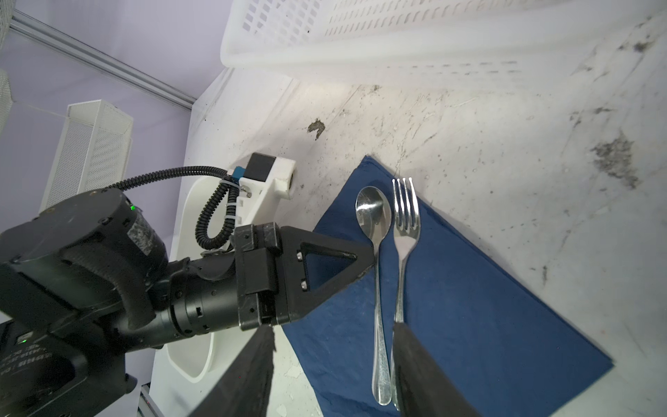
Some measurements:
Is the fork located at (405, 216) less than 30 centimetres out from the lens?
yes
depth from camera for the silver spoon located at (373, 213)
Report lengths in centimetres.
21.6 centimetres
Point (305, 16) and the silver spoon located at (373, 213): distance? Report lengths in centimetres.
26.8 centimetres
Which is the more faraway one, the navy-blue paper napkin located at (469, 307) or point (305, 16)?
point (305, 16)
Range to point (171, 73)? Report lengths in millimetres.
633 millimetres
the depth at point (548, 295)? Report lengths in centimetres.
13.7 centimetres
